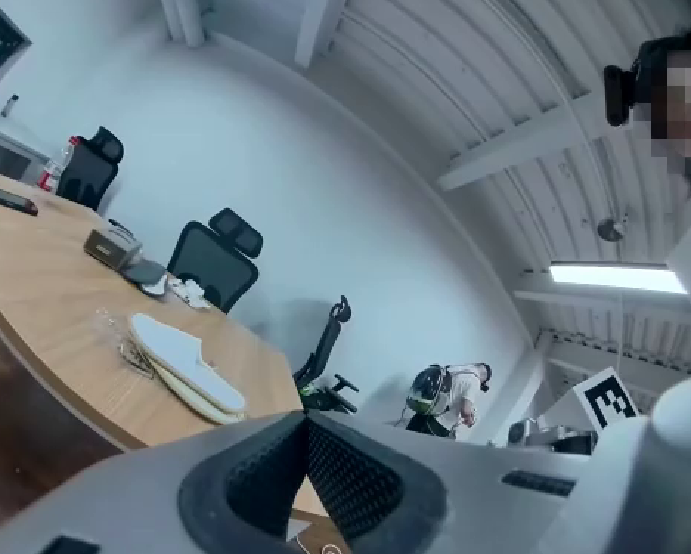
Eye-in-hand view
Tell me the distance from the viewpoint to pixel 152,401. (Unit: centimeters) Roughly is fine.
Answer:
21 cm
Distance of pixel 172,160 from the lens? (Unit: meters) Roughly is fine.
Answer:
1.40 m
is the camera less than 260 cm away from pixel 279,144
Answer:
yes
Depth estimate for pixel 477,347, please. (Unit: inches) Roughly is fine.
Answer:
102 in
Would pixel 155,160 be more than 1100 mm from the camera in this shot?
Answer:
yes
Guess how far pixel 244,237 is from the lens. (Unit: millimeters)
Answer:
1278 mm
